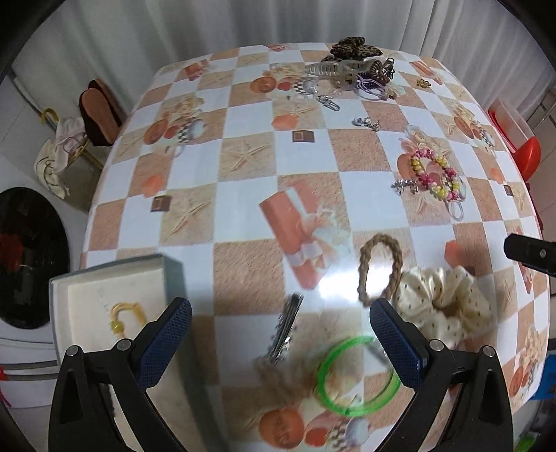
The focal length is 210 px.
<question>The cream scrunchie seen at 445,313 — depth in centimetres?</question>
<answer>14.1 cm</answer>
<question>Can you tell if the point at 166,79 is more than 20 cm away from the camera?</question>
<answer>yes</answer>
<question>Would you say the point at 288,129 or the silver hair clip seen at 285,330 is farther from the camera?</question>
<answer>the point at 288,129</answer>
<question>I want the depth gap: how far behind the point at 166,246 is the point at 178,159 in centimetres?</question>
<answer>3.4 cm</answer>
<question>How far is the silver hair clip seen at 285,330 to the cream scrunchie seen at 445,313 in centimetres?</question>
<answer>14.7 cm</answer>
<question>Can you tell me whether the point at 277,89 or the point at 125,88 is closer to the camera?</question>
<answer>the point at 277,89</answer>
